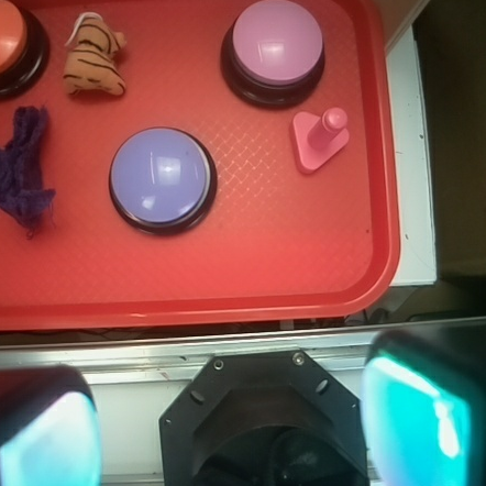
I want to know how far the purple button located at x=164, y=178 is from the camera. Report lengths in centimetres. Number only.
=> 27.1
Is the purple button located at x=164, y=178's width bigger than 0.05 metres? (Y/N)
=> Y.
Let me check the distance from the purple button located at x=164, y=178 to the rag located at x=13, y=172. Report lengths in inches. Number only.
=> 4.3
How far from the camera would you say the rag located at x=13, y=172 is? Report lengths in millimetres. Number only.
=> 254
